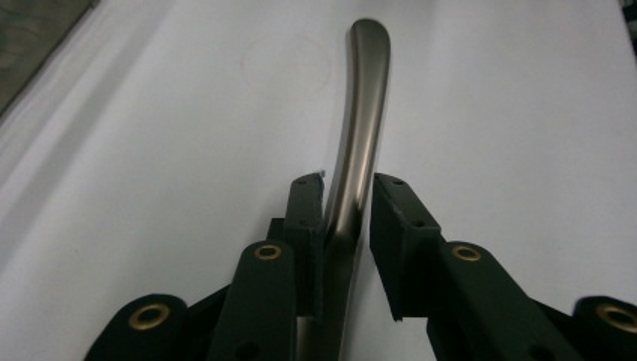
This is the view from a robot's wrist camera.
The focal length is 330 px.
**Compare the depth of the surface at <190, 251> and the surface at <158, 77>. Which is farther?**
surface at <158, 77>

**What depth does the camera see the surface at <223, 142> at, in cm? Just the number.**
12.3

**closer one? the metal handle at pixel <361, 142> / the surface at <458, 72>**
metal handle at pixel <361, 142>

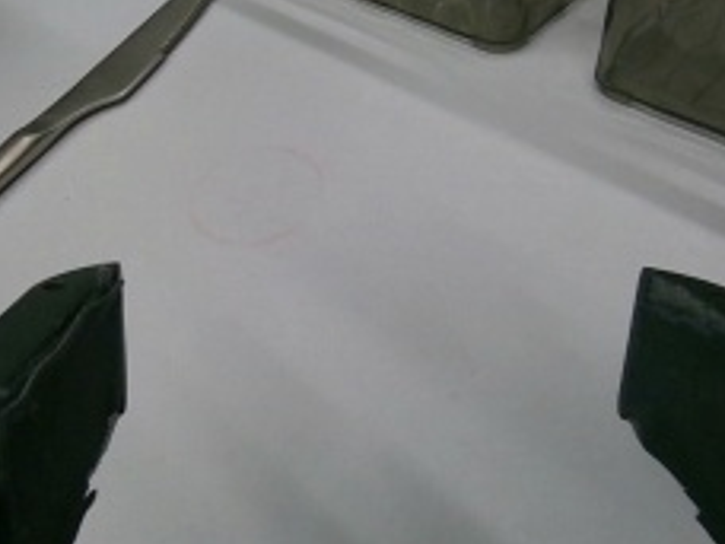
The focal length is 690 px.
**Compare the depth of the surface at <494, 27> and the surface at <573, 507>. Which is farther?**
surface at <494, 27>

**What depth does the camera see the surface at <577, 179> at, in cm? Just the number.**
19.0

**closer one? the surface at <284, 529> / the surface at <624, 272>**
surface at <284, 529>

